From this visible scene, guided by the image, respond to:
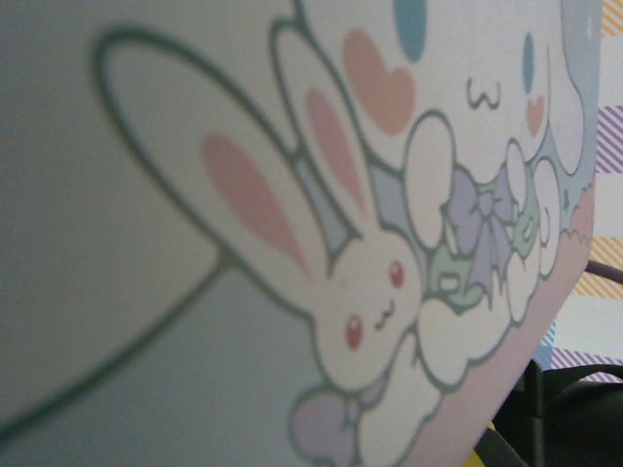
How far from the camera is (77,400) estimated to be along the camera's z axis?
3.0 cm

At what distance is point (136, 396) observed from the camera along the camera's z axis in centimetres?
3.2

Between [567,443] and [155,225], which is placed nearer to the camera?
[155,225]

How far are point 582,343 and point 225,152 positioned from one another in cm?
69.1

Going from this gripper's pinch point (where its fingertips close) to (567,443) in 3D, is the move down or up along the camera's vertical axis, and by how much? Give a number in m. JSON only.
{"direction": "down", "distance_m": 0.067}

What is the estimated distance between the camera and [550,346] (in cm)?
58.1

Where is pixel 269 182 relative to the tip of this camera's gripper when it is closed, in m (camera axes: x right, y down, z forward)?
(-0.005, -0.041, -0.053)

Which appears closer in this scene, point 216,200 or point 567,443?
point 216,200

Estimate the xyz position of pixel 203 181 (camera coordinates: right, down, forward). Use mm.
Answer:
(-10, -5, 36)

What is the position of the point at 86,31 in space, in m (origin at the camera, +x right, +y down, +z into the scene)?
(-0.018, -0.016, 0.030)

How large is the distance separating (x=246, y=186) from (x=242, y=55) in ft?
0.043

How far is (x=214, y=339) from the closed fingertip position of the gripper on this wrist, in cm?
6.2

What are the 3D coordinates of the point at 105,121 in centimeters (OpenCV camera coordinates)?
(-1.6, -0.9, 3.1)

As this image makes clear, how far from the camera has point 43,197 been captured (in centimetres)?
2.9

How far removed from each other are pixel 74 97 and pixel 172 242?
0.014m

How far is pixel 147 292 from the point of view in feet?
0.108

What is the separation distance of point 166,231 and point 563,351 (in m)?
0.696

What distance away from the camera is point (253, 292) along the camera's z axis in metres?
0.039

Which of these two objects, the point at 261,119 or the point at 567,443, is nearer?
the point at 261,119

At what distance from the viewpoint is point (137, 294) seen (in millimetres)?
32

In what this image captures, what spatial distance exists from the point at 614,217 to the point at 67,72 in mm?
660

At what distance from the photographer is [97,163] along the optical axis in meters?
0.031

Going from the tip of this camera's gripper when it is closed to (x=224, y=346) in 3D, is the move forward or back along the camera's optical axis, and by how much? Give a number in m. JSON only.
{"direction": "back", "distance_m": 0.056}

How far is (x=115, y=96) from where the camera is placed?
0.103ft
